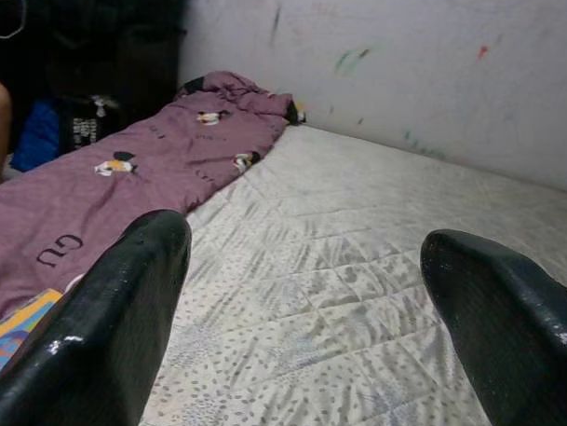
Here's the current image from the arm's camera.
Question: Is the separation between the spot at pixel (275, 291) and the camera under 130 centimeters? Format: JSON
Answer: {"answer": true}

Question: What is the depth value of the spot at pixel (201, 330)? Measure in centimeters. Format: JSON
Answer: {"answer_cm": 55.6}

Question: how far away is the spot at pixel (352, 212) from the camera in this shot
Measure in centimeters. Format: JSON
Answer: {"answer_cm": 93.5}

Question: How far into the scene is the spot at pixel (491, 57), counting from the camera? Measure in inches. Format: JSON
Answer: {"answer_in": 48.0}

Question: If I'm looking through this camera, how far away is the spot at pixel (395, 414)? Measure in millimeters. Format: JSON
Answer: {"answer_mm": 486}

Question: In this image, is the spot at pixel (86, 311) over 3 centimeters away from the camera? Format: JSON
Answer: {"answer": true}

